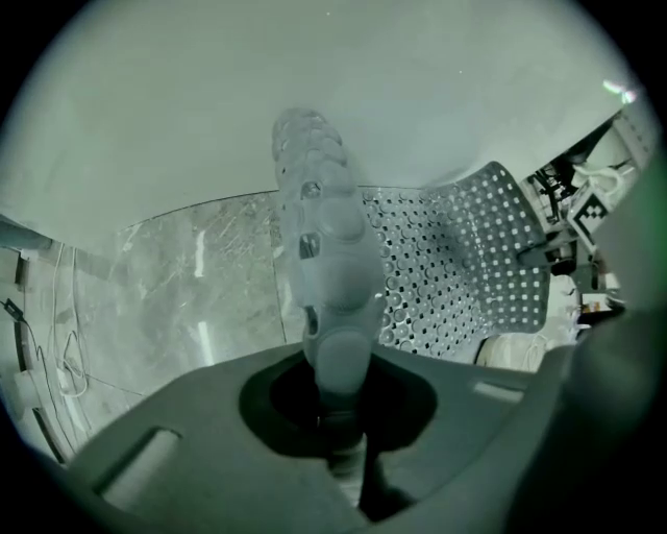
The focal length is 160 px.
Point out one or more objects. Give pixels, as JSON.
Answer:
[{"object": "sheet", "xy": [459, 271]}, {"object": "pale wall", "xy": [313, 73]}]

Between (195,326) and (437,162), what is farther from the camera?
(437,162)

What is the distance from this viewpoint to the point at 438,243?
27.3cm

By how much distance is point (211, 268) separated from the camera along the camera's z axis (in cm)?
20.5

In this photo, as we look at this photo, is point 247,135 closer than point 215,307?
Yes

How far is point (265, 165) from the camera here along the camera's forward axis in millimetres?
197

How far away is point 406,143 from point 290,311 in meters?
0.307

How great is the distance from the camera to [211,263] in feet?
0.677

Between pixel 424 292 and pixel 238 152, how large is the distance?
35.1cm

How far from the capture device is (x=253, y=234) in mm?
227

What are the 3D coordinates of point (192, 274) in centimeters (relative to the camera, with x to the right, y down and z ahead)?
(-21.7, 2.0, 19.8)

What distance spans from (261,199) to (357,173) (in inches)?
6.68

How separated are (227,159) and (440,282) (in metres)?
0.390

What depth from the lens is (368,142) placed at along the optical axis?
0.191 meters

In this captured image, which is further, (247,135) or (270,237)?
(270,237)

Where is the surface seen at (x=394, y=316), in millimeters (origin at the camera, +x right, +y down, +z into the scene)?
(96, 84, 227)

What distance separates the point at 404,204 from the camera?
281mm

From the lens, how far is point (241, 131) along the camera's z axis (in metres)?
0.139
